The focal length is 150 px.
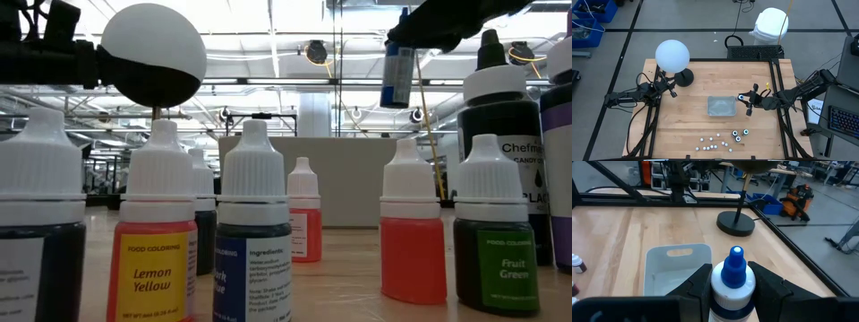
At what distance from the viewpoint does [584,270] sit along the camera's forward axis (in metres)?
0.325

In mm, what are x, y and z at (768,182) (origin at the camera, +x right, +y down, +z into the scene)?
(1615, -1839, 4436)

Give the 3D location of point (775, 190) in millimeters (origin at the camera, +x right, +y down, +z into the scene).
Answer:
(1213, -1060, 2978)

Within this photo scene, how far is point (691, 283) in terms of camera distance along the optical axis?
0.070 meters

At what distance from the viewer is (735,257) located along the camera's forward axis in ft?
0.243

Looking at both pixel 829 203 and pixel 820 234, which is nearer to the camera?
pixel 820 234

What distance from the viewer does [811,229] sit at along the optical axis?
255.8 cm

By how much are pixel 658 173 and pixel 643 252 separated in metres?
1.948

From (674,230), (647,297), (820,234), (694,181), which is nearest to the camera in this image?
(647,297)

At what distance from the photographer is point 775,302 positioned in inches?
2.55

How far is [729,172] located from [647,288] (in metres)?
2.633

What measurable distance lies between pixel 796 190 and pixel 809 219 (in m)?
0.634

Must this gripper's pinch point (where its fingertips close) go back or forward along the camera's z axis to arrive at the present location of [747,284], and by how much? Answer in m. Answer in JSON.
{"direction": "back", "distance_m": 0.025}

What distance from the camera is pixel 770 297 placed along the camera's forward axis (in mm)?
70

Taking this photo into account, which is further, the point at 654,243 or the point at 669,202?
the point at 669,202

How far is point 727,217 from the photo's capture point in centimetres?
58.3

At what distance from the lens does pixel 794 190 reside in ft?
8.716

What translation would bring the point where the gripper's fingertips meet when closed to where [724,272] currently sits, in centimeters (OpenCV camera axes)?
(-0.6, -0.2, -2.9)

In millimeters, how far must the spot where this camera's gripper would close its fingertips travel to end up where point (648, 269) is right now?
234

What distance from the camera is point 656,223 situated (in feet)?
1.681

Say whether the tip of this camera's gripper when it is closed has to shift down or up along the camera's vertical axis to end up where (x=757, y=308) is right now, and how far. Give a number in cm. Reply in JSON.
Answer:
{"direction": "down", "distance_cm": 2.1}

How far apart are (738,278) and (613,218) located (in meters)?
0.564

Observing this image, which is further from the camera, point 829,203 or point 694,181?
point 829,203

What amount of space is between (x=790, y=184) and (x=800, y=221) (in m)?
1.533

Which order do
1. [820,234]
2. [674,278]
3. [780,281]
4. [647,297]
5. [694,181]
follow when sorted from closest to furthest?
[647,297]
[780,281]
[674,278]
[694,181]
[820,234]

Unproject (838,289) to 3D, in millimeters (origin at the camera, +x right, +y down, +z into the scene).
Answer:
(330, 127, 391)

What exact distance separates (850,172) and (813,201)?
8.506 ft
